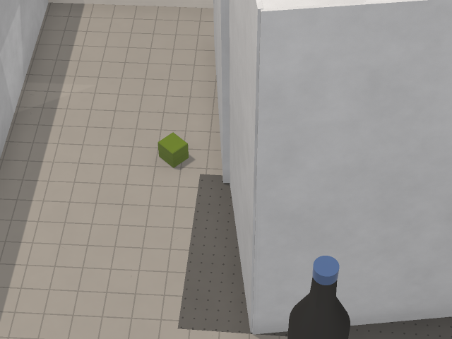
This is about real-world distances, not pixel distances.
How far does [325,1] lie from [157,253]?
25.17 inches

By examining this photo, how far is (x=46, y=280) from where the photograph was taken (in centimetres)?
144.3

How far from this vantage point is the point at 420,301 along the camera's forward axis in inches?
53.33

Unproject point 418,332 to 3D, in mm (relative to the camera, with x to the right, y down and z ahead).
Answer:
(280, 238, 1375)

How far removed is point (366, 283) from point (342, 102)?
357mm

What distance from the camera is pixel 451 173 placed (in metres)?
1.15

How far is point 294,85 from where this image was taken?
1.02 m

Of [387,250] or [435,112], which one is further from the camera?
[387,250]

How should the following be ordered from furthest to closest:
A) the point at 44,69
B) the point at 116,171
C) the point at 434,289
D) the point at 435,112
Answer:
the point at 44,69 → the point at 116,171 → the point at 434,289 → the point at 435,112

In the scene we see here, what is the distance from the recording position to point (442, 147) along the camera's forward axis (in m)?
1.12

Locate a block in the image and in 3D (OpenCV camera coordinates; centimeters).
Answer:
(173, 150), at (-8.8, -3.2, 157.6)

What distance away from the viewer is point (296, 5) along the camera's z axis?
0.95 meters

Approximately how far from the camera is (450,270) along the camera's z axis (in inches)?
51.42

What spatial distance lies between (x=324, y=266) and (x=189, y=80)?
74.2 centimetres

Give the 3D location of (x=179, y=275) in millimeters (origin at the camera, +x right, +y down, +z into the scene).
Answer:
(-71, 162, 1448)

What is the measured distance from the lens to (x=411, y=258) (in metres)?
1.28

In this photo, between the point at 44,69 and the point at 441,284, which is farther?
the point at 44,69

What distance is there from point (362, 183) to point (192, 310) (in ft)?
1.26
